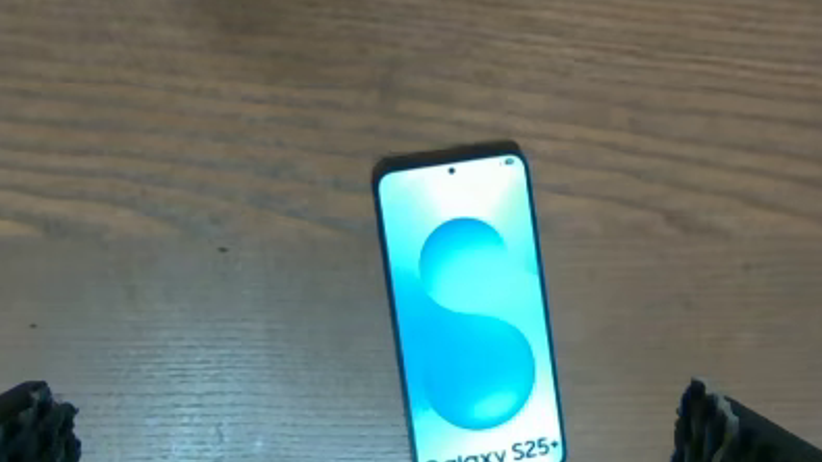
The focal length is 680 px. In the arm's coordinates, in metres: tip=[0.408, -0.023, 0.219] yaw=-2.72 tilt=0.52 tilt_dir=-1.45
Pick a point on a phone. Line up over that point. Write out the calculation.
Phone: at (465, 277)
Going straight down, the gripper lands at: (297, 280)
Gap right in the image ≈ 0.078 m
Gap up in the image ≈ 0.002 m
Image right, in the arm's axes = (cos(yaw), sin(yaw)) = (cos(-2.72), sin(-2.72)) = (-0.912, -0.409)
Image up, in the arm's axes = (-sin(yaw), cos(yaw)) = (0.409, -0.912)
Move = gap right × image right + gap up × image up = 0.078 × (-0.912, -0.409) + 0.002 × (0.409, -0.912) = (-0.070, -0.034) m
New position = tip + move = (0.408, -0.023) + (-0.070, -0.034) = (0.338, -0.057) m
Distance to move = √((-0.070)² + (-0.034)²) = 0.078 m
Lined up before the move (within 0.02 m)? 0.078 ≥ 0.02, so no
